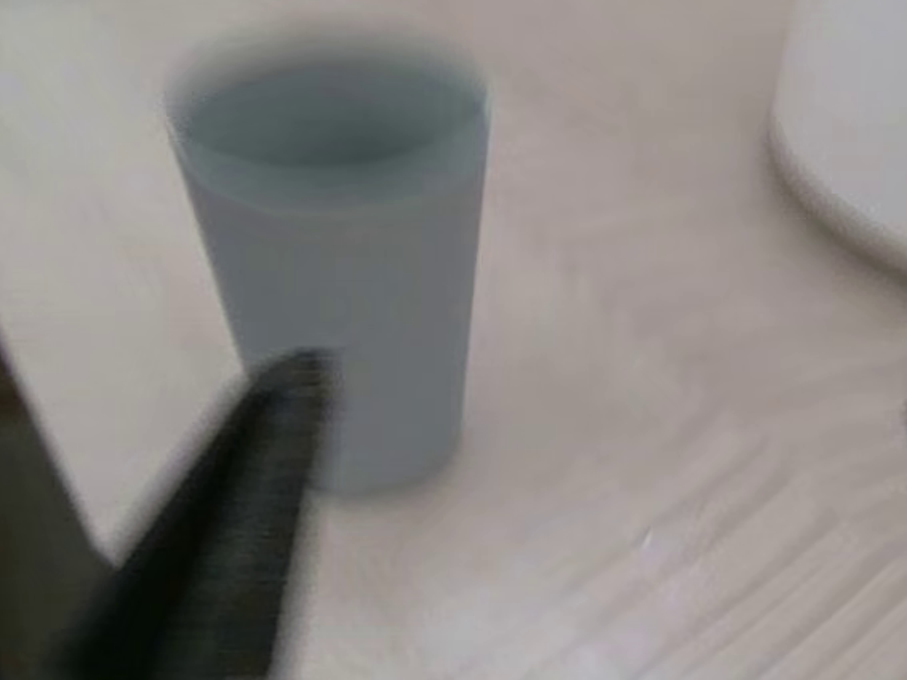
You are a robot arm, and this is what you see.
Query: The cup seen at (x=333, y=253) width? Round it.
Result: Probably around 7cm.
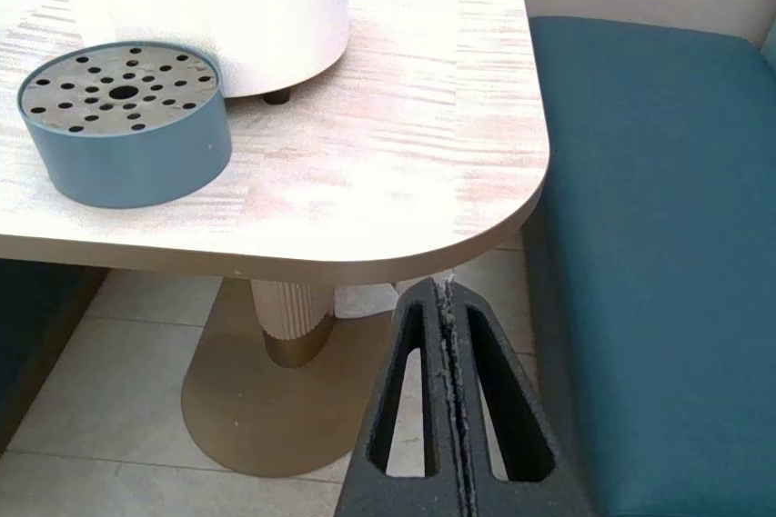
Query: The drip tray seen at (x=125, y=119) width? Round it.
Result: Probably around 11cm.
